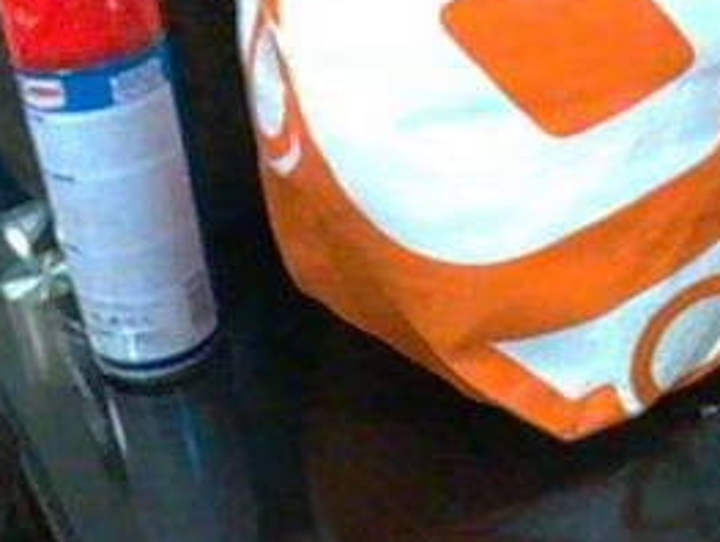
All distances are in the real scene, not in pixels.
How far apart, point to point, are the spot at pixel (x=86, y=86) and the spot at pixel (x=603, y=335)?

8.2 inches.

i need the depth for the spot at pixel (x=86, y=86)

16.3 inches.

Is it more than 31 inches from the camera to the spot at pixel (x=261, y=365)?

No.

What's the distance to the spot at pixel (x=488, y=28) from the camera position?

13.6 inches.

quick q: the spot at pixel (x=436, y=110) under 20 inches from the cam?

Yes.

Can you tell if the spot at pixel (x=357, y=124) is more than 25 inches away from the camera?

No.

